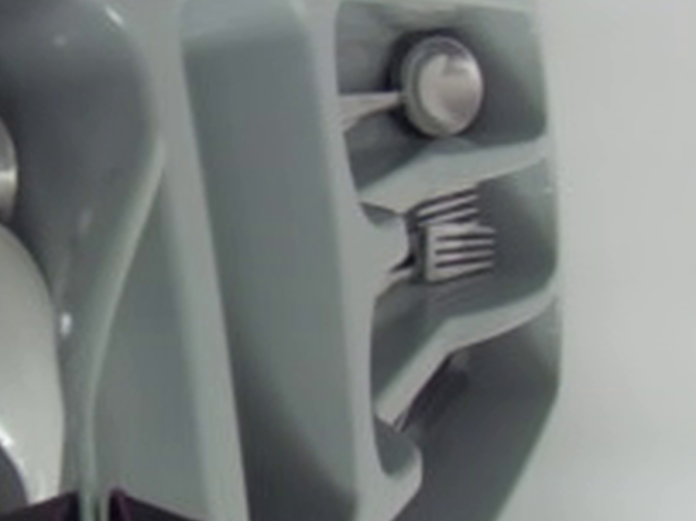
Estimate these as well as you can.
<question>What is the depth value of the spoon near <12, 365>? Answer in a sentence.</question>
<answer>It's about 4.5in away.</answer>
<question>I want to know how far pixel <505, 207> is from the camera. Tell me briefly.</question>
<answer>Looks like 14.7in.</answer>
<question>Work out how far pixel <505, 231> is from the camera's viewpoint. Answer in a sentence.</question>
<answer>The camera is 14.7in from pixel <505, 231>.</answer>
